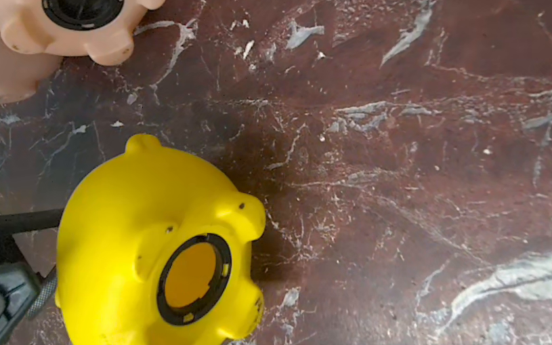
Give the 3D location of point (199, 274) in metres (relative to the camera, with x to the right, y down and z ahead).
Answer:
(-0.038, 0.045, 0.233)

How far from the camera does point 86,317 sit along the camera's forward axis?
0.23m

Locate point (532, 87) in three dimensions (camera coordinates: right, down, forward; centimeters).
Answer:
(10.6, -3.3, 18.4)

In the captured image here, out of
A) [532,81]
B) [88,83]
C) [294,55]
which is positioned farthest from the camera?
[88,83]

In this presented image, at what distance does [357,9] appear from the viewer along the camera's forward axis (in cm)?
22.4

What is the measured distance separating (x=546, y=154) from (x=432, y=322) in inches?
3.62

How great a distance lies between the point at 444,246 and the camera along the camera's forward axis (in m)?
0.22

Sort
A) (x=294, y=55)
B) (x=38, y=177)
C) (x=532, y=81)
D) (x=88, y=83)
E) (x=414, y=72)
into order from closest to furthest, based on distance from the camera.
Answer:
1. (x=532, y=81)
2. (x=414, y=72)
3. (x=294, y=55)
4. (x=88, y=83)
5. (x=38, y=177)

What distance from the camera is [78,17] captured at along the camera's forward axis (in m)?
0.27

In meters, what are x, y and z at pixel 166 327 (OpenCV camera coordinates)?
(-0.051, 0.066, 0.225)

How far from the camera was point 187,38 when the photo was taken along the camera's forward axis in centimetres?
29.9

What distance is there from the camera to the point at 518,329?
0.20 m

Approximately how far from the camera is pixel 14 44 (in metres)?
0.25

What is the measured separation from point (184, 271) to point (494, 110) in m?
0.16

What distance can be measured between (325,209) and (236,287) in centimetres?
6.0

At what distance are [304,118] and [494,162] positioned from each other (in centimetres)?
9.9

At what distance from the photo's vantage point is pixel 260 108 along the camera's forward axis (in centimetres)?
27.1

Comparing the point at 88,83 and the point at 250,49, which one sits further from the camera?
the point at 88,83

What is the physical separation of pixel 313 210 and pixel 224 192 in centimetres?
5.5

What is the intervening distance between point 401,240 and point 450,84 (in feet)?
0.25

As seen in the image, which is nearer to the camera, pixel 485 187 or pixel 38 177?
pixel 485 187

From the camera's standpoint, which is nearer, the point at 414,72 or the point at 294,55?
the point at 414,72

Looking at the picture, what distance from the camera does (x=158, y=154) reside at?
0.808 ft
